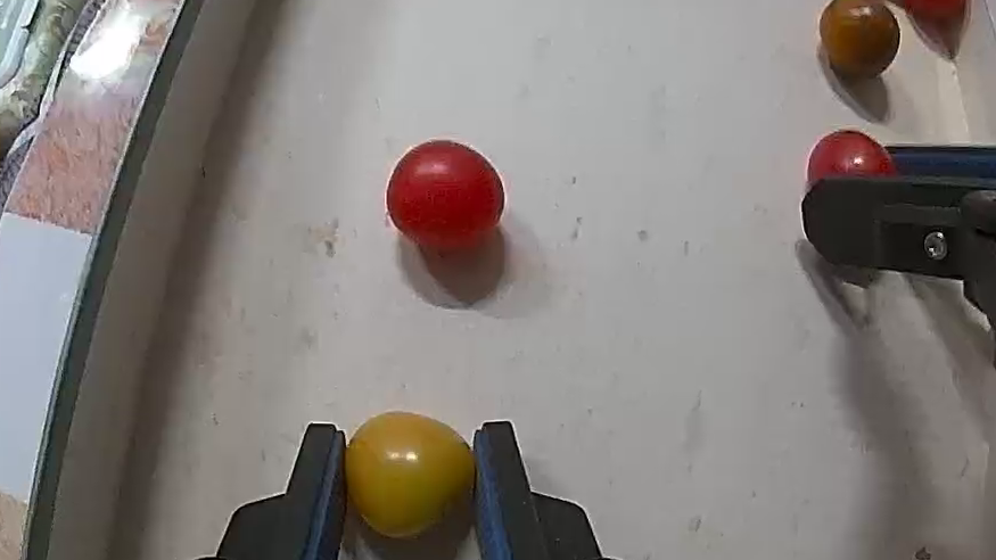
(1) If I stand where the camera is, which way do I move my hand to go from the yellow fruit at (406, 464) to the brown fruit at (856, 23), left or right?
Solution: Right.
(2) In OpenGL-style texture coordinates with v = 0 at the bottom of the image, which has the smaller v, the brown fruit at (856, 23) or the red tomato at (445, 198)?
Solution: The red tomato.
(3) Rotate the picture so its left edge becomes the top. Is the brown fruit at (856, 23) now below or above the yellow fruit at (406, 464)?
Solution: Below.
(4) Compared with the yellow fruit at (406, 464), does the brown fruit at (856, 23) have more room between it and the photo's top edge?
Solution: No.
